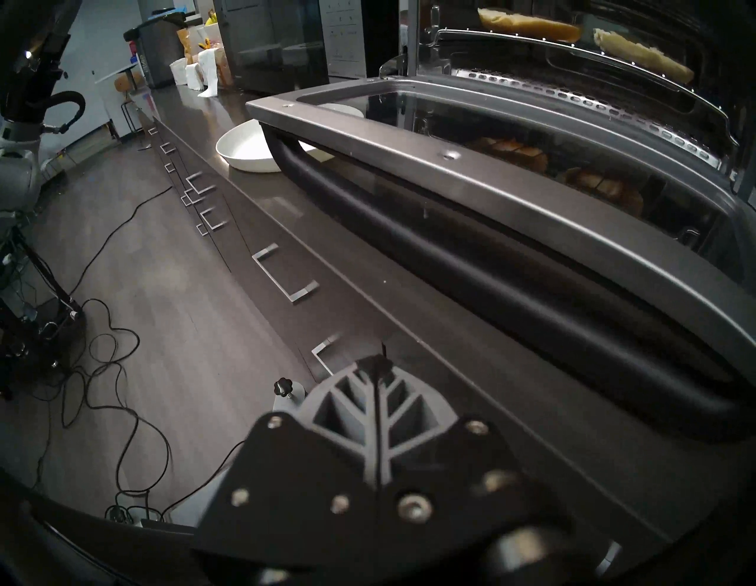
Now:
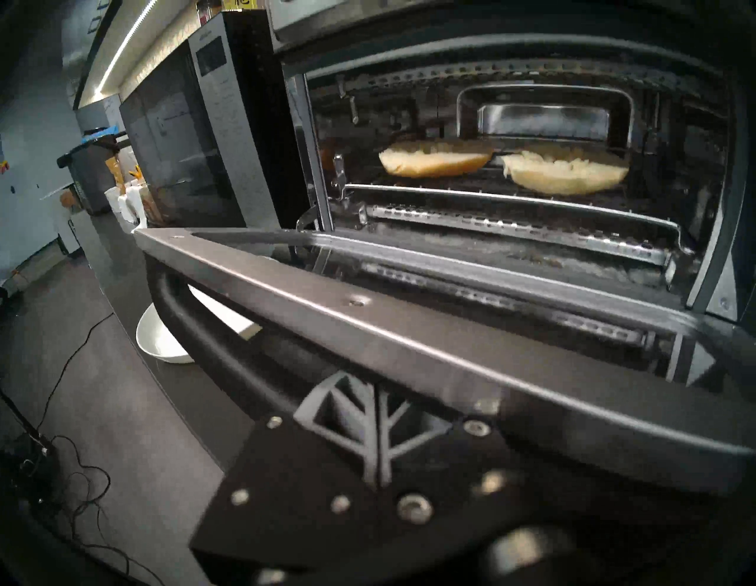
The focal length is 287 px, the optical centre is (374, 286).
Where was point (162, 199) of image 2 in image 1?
[236, 59]
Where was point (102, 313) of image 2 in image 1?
[149, 193]
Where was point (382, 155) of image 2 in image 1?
[481, 8]
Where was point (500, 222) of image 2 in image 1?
[582, 97]
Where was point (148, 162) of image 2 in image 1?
[229, 21]
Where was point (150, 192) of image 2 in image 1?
[225, 55]
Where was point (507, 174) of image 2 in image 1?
[596, 37]
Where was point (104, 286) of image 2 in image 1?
[172, 130]
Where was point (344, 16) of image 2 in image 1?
out of view
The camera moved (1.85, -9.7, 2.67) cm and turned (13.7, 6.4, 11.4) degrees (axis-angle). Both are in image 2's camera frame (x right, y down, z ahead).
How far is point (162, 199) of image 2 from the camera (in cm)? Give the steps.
In image 1: (236, 59)
Lens distortion: too large to triangulate
Depth by eye ≈ 57.9 cm
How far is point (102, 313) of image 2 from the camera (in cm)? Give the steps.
In image 1: (149, 193)
Lens distortion: too large to triangulate
Depth by eye ≈ 207.7 cm
